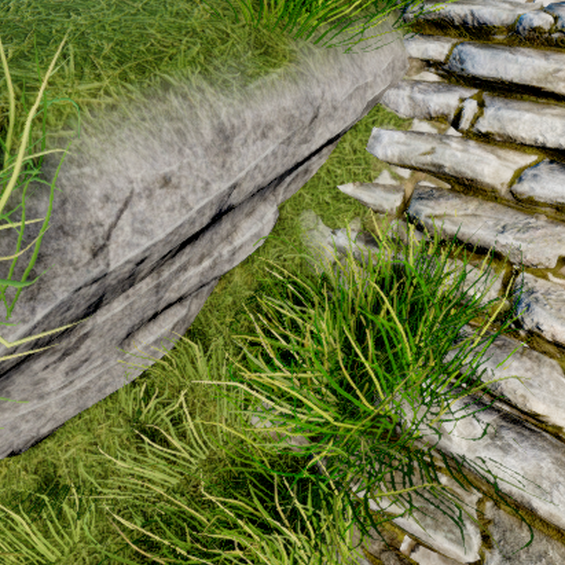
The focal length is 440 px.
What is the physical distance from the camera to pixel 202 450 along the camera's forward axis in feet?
8.04

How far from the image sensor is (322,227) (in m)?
2.67

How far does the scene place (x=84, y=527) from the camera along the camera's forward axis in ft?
7.18

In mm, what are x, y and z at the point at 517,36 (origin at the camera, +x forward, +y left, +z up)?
(2768, -1540, 1622)

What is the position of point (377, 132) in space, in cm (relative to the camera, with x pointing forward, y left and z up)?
(280, -62, 99)

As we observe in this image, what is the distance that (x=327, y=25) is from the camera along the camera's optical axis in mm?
2303

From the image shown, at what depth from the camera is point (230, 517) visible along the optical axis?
1924 mm

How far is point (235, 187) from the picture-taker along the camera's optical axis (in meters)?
1.76

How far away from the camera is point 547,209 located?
2.45 meters

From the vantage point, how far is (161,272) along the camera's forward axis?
1853 millimetres

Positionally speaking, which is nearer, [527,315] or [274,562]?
[274,562]

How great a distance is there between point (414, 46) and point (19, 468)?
3.42 meters

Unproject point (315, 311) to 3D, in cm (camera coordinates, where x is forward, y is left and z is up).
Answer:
(191, -14, -11)

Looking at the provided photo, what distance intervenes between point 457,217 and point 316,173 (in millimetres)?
876

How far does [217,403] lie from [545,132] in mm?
2365

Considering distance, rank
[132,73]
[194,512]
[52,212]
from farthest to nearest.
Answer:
[194,512] > [132,73] > [52,212]

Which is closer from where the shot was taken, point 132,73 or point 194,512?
point 132,73

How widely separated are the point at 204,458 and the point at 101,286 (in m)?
1.18

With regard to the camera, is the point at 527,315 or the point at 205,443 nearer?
the point at 527,315

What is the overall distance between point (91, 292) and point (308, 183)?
5.31 feet

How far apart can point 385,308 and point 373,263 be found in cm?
39

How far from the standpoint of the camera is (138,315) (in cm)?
195

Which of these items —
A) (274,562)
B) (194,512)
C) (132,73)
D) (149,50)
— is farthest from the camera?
(194,512)
